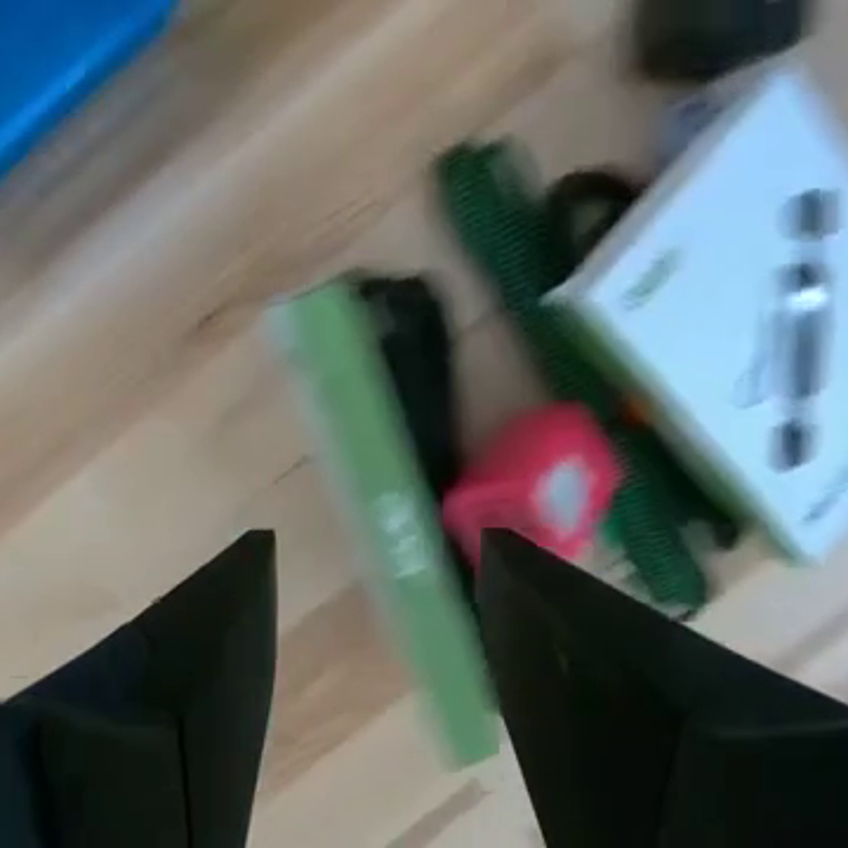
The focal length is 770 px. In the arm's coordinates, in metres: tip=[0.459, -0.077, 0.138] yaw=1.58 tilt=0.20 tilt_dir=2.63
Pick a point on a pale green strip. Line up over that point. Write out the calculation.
Pale green strip: pixel (387, 521)
Going straight down, the gripper lands at: (338, 474)
Offset right in the image ≈ 0.011 m
Offset up in the image ≈ -0.010 m
Image right, in the arm's axes = (cos(yaw), sin(yaw)) = (cos(1.58), sin(1.58)) = (-0.009, 1.000)
Image up, in the arm's axes = (-sin(yaw), cos(yaw)) = (-1.000, -0.009)
Move = offset right * image right + offset up * image up = 0.011 * (-0.009, 1.000) + (-0.010) * (-1.000, -0.009) = (0.010, 0.011) m
Target = tip + move = (0.459, -0.077) + (0.010, 0.011) = (0.469, -0.066) m
Length of the move = sqrt(0.010^2 + 0.011^2) = 0.015 m
Lined up before the move (within 0.02 m)? 0.015 < 0.02, so yes
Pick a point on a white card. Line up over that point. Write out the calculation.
White card: pixel (783, 352)
Going straight down, the gripper lands at: (338, 474)
Offset right in the image ≈ 0.130 m
Offset up in the image ≈ 0.022 m
Image right, in the arm's axes = (cos(yaw), sin(yaw)) = (cos(1.58), sin(1.58)) = (-0.009, 1.000)
Image up, in the arm's axes = (-sin(yaw), cos(yaw)) = (-1.000, -0.009)
Move = offset right * image right + offset up * image up = 0.130 * (-0.009, 1.000) + 0.022 * (-1.000, -0.009) = (-0.023, 0.130) m
Target = tip + move = (0.459, -0.077) + (-0.023, 0.130) = (0.436, 0.053) m
Length of the move = sqrt((-0.023)^2 + 0.130^2) = 0.132 m
Lined up before the move (within 0.02 m)? 0.132 >= 0.02, so no
